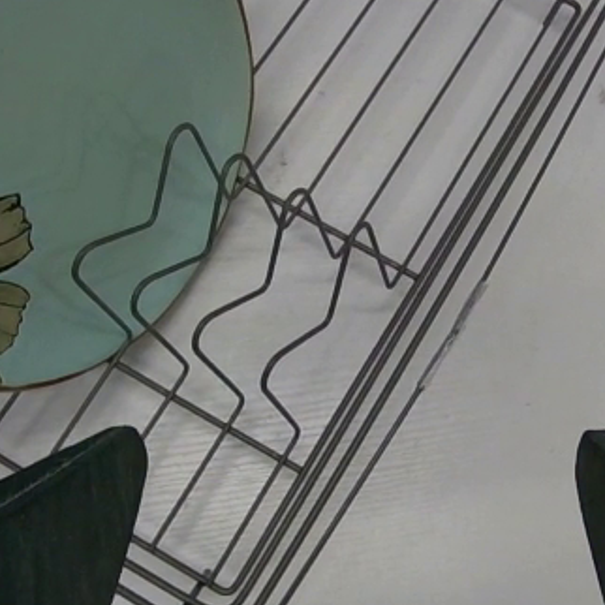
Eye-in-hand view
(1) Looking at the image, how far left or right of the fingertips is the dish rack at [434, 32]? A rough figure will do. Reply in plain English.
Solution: 3 centimetres right.
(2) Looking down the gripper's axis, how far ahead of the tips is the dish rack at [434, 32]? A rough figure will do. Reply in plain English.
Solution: Roughly 33 centimetres ahead of the tips.
